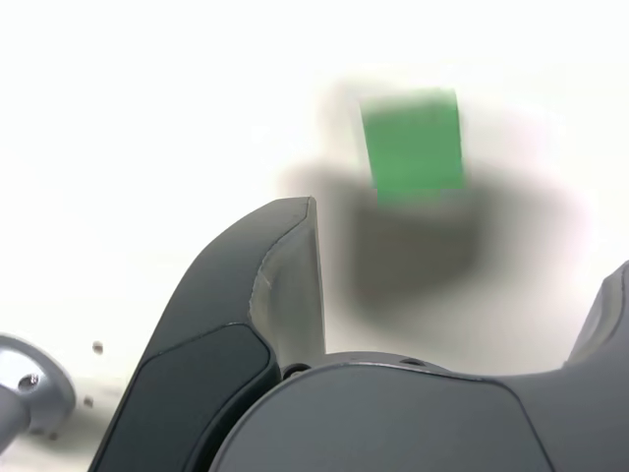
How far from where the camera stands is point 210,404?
0.062 metres

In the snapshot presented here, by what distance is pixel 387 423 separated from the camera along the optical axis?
0.053 meters

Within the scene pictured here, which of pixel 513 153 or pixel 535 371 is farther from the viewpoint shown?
pixel 535 371

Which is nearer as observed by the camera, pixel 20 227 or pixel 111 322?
pixel 20 227

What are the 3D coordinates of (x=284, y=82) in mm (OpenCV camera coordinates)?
(-14, -80, 199)

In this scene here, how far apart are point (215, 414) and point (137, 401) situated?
0.047ft

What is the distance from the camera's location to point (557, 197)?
20.7 cm

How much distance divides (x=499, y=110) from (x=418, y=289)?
11.2 cm

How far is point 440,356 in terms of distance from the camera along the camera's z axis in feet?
0.860

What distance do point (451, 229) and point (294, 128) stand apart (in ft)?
0.350

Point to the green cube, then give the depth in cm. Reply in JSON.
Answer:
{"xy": [413, 143], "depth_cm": 17.0}

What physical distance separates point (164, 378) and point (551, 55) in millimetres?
210

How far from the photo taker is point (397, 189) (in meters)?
0.179

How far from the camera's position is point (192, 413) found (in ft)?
0.200

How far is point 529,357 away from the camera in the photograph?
10.00 inches

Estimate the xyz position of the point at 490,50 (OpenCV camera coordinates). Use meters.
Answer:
(0.086, -0.089, 0.181)

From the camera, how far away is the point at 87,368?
12.16 inches

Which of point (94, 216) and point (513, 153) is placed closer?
point (513, 153)
